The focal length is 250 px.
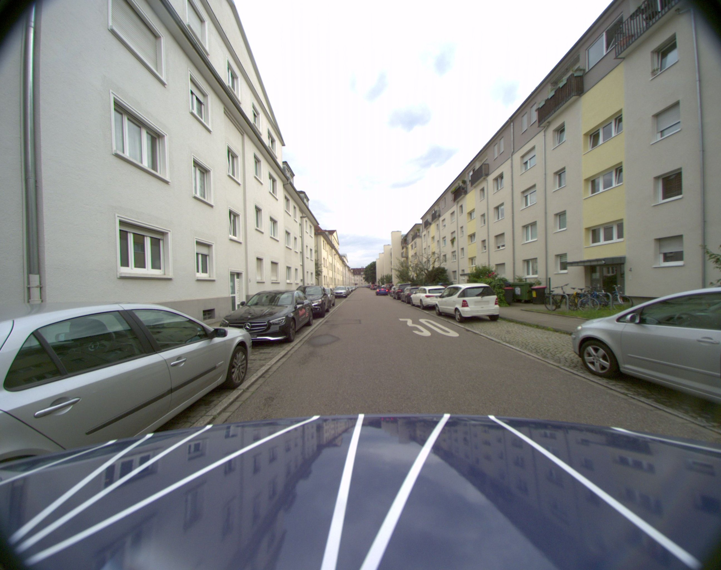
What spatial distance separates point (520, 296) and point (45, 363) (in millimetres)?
18756

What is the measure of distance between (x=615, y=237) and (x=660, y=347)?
13.9 metres

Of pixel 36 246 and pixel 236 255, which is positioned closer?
pixel 36 246

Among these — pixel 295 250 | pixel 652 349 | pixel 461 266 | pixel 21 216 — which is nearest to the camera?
pixel 652 349

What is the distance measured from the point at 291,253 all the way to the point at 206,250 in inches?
505

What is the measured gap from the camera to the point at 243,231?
1359 centimetres

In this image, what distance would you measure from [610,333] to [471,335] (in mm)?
4680

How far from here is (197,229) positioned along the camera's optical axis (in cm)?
957

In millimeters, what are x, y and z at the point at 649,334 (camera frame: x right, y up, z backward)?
(4035, -651, -3549)

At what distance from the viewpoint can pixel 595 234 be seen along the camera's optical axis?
14598mm

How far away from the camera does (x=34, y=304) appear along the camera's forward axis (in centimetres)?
482

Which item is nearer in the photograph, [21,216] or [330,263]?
[21,216]

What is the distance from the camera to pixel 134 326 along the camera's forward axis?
2463mm

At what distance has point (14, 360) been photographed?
1.56 m

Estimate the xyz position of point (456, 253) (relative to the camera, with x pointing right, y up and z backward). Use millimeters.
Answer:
(13034, 4729, -35064)

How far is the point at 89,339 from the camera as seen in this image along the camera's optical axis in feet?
6.68

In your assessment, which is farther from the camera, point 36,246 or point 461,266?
point 461,266

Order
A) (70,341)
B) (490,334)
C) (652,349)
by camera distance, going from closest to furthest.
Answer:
(70,341) < (652,349) < (490,334)

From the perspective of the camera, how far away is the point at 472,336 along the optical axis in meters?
8.43

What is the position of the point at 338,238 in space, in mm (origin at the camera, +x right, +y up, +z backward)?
(-6382, 13297, -68526)

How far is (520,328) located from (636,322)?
19.2 feet

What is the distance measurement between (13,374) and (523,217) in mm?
24619

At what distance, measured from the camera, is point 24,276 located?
4752mm
